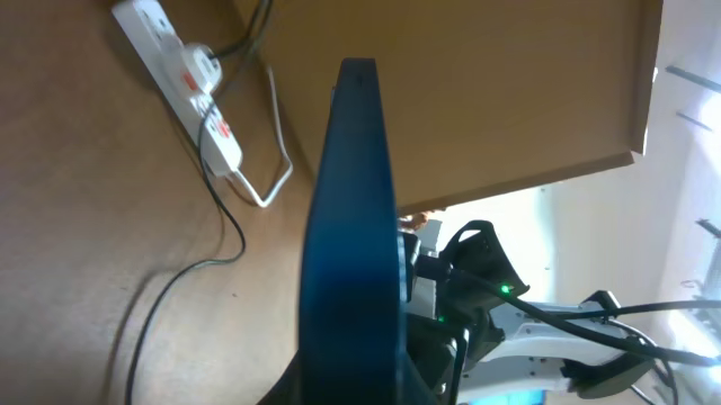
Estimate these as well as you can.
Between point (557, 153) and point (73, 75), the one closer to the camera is point (73, 75).
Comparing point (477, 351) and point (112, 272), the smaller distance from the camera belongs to point (112, 272).
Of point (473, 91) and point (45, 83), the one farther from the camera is point (473, 91).
